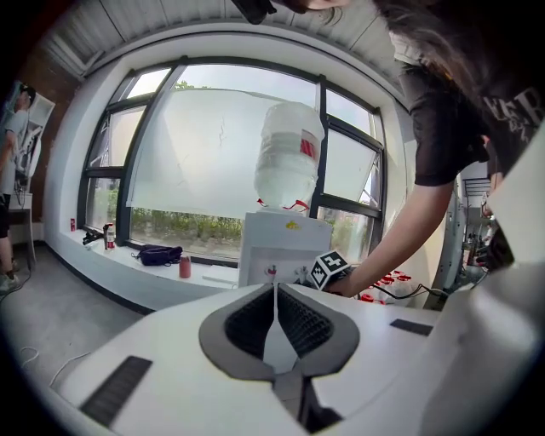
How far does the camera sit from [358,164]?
119.2cm

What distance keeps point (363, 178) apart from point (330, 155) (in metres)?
0.473

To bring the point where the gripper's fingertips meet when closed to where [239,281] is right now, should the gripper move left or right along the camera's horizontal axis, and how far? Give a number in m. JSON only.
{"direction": "left", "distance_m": 0.116}

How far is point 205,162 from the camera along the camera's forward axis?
37.20 inches

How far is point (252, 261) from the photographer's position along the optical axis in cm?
37.2

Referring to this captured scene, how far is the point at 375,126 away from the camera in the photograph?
1.271 metres

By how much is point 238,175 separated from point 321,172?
0.706 m

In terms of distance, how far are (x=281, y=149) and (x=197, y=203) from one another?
0.856 meters

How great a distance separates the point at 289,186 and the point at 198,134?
1071mm

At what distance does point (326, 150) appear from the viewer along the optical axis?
105.5 centimetres

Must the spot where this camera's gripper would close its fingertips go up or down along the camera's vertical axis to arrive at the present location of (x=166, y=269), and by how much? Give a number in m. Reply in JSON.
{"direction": "down", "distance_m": 0.279}

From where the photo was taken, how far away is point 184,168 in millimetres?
915

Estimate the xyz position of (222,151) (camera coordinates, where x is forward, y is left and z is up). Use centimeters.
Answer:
(96.3, 43.8, 58.3)

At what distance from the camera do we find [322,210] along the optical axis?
3.916 feet

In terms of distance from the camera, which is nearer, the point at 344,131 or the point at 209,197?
the point at 209,197

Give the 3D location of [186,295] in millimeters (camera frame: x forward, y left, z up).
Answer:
(623, 528, -447)

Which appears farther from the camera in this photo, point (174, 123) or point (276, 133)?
point (174, 123)

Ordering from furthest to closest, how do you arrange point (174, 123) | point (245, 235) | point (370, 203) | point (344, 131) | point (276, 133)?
1. point (370, 203)
2. point (344, 131)
3. point (174, 123)
4. point (276, 133)
5. point (245, 235)

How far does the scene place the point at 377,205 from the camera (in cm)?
127.2

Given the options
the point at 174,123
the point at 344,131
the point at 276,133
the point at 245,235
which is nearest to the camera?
the point at 245,235

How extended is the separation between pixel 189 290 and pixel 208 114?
4.668 feet

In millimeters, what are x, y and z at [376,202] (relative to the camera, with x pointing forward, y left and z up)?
(1286, -1198, 216)

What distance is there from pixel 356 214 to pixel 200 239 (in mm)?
1573

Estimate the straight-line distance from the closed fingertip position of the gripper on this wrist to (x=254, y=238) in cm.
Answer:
26.5

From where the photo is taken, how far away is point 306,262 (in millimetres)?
425

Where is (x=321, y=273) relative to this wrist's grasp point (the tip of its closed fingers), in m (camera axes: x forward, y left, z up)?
(0.187, -0.107, -0.079)
